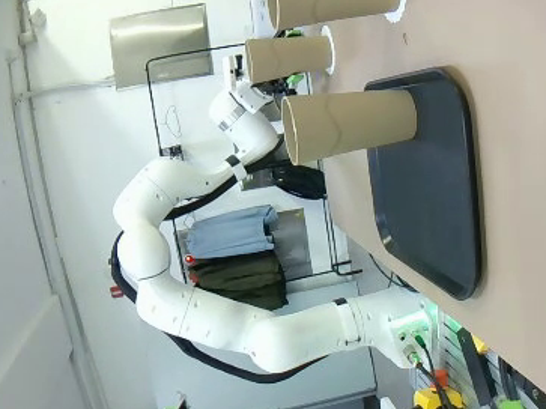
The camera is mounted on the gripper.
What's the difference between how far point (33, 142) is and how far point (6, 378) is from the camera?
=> 87 cm.
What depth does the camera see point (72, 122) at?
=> 407 cm.
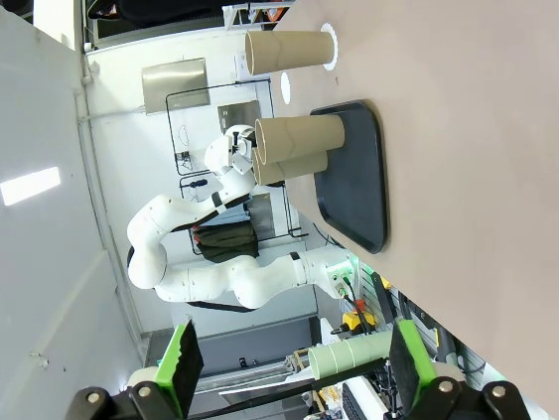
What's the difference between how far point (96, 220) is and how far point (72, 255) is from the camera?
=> 75 cm.
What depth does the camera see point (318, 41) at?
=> 62 cm.
